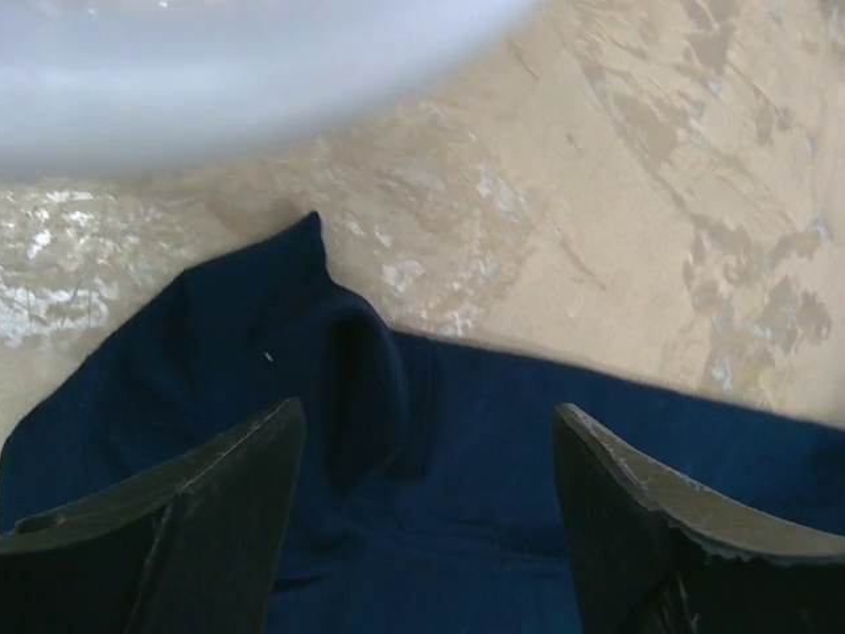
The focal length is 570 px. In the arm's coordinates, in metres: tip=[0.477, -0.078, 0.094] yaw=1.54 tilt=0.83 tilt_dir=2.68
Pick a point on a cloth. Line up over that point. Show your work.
Cloth: at (425, 535)
Going straight down, the gripper lands at: (354, 365)
Error right in the picture ≈ 0.032 m
Error up in the picture ≈ -0.078 m
Picture right, in the arm's axes = (cos(yaw), sin(yaw)) = (cos(1.54), sin(1.54)) = (0.031, 1.000)
Picture up, in the arm's axes = (-sin(yaw), cos(yaw)) = (-1.000, 0.031)
Move = error right · picture right + error up · picture up = 0.032 · (0.031, 1.000) + (-0.078) · (-1.000, 0.031) = (0.079, 0.030) m
Goal = tip + move = (0.477, -0.078) + (0.079, 0.030) = (0.556, -0.048) m
Length of the move = √(0.079² + 0.030²) = 0.085 m
Lined up already (within 0.02 m)? 0.085 ≥ 0.02, so no
